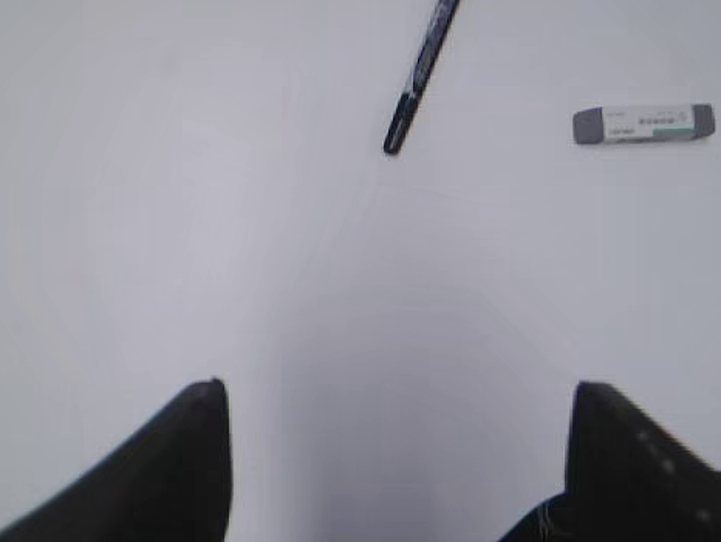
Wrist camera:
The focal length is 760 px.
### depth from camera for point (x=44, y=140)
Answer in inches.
13.5 inches.

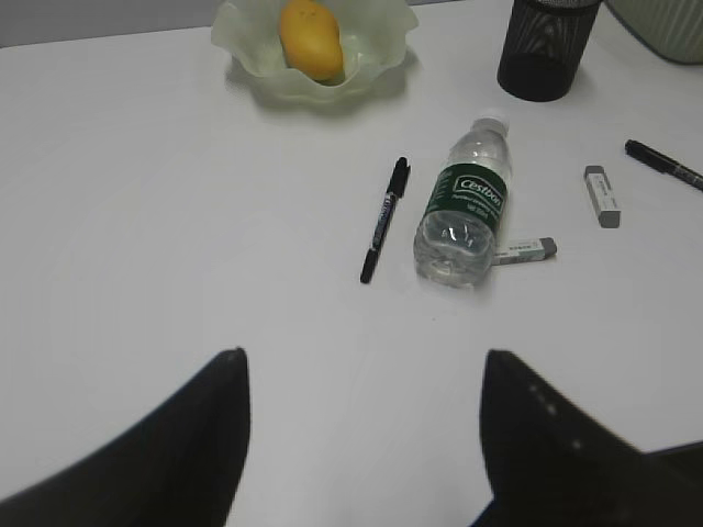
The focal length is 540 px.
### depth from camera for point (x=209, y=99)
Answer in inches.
22.5 inches.

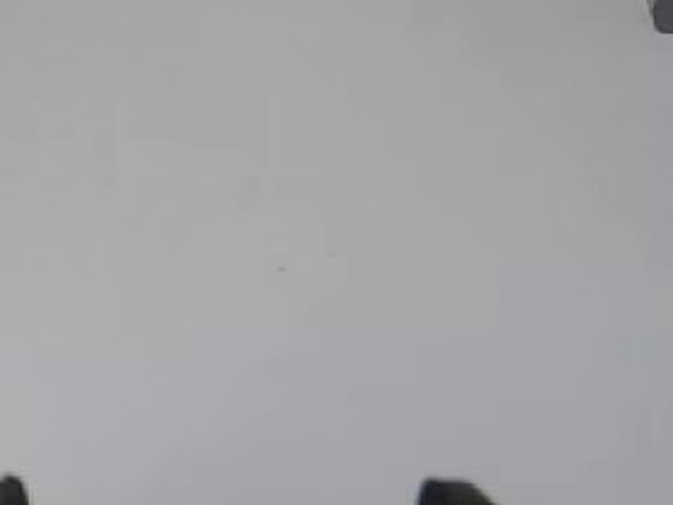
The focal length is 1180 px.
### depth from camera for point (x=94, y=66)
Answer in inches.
16.0 inches.

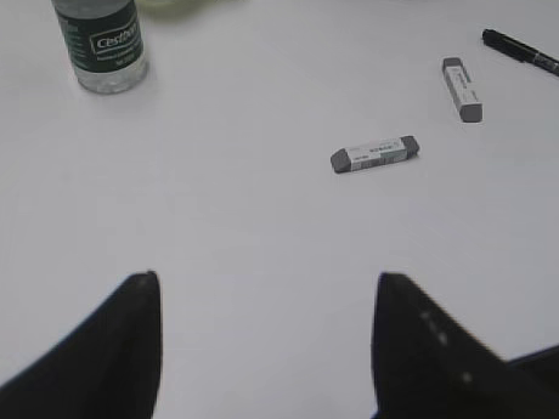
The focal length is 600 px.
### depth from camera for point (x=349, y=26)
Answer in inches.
21.1 inches.

